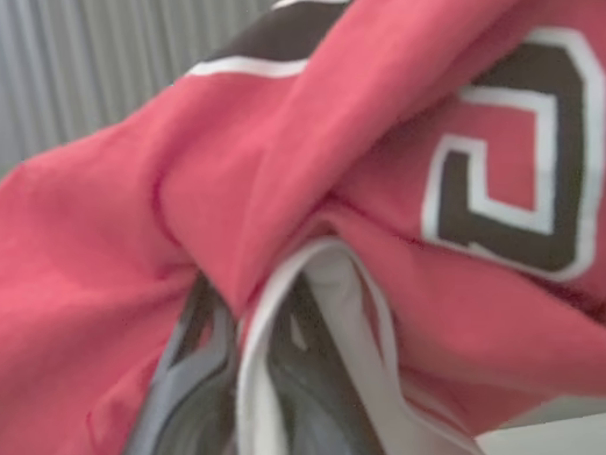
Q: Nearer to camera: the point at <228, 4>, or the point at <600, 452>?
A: The point at <600, 452>
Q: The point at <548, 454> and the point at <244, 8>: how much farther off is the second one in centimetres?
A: 304 centimetres
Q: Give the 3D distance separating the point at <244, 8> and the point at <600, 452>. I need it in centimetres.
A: 340 centimetres
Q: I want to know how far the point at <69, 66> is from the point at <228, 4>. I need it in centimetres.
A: 105 centimetres
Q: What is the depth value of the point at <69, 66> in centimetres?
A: 338 centimetres
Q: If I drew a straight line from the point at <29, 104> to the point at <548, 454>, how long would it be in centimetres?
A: 368 centimetres
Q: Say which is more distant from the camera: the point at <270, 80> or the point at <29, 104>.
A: The point at <29, 104>
